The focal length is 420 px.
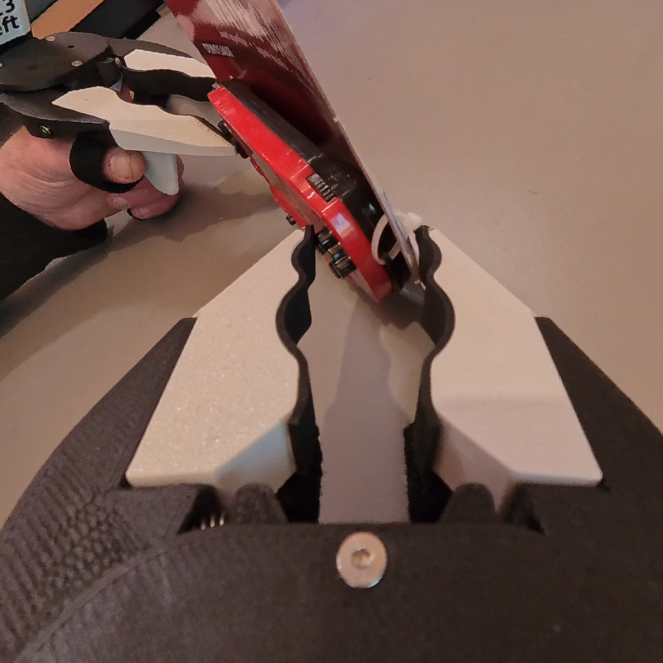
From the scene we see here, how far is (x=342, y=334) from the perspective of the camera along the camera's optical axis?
21.0 cm

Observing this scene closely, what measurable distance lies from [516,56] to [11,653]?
30.0cm

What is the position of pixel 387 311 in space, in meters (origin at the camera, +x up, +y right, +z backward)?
(0.012, 0.029, -0.201)

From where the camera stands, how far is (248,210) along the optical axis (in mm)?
293

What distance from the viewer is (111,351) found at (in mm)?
302

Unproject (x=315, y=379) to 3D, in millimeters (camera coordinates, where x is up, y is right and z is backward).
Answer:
(-20, -6, -208)

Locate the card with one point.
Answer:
(246, 30)

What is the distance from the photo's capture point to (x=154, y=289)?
1.014ft

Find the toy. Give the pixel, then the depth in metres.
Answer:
(295, 160), 0.149 metres

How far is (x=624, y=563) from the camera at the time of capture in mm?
55

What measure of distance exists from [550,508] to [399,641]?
0.091 feet

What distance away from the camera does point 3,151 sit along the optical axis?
285 millimetres

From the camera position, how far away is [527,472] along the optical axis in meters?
0.065

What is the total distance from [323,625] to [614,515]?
4.1 centimetres

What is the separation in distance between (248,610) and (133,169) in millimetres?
256

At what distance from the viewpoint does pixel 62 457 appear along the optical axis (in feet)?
0.236
